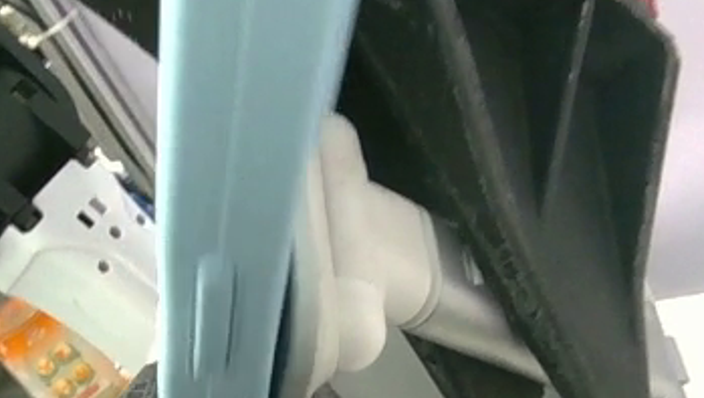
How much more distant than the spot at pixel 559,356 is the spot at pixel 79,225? Close to 233 mm.
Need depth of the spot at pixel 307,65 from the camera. Somewhere near 73 mm.
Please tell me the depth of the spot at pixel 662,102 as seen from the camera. Maybe 170 mm.
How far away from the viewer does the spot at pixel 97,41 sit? The camera is 735 mm from the spot at pixel 97,41.
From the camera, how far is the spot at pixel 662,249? 686 mm.
